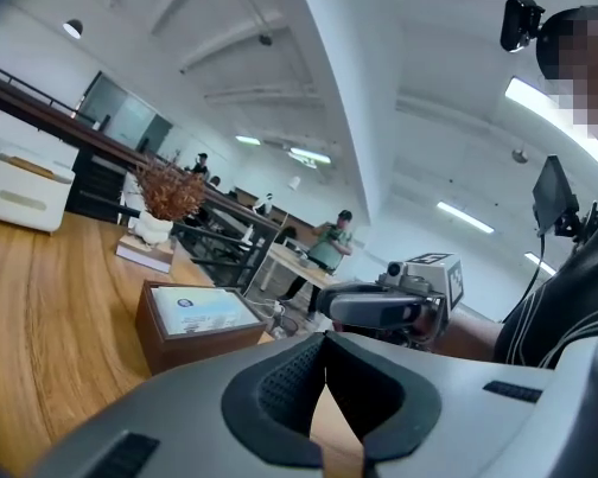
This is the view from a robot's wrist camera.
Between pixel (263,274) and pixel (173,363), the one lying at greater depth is pixel (263,274).
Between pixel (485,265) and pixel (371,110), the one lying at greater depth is pixel (485,265).
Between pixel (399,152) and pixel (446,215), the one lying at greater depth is pixel (446,215).
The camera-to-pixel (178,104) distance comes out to 424 centimeters.
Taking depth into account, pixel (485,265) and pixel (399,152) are 366 centimeters apart.
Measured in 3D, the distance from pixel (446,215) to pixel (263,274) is 478 centimeters.
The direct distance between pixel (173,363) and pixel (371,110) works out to 258 centimeters.
